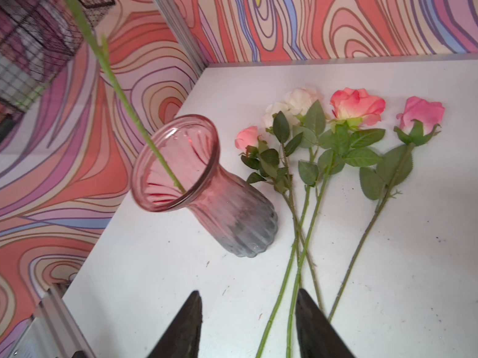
Would 'it's to the left of the light pink rose at (427, 111)' be a correct hint for locating the pink vase at (235, 212) in this photo? Return JSON. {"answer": "yes"}
After a horizontal flip of the image, would the green stem at (410, 146) sit on the left side of the pink vase at (235, 212)? Return JSON. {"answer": "yes"}
Which side of the photo, top or bottom, should a crop start from so that the green stem at (410, 146) disappears before the pink vase at (235, 212)? Return JSON. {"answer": "top"}
From the camera's perspective, should a hand pushing the green stem at (410, 146) sideways away from the gripper start on its left or right side? Return JSON. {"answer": "left"}
Suppose the picture is rotated 180 degrees. Which side of the gripper would the light pink rose at (427, 111) then be on, right or left? Return JSON. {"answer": "left"}
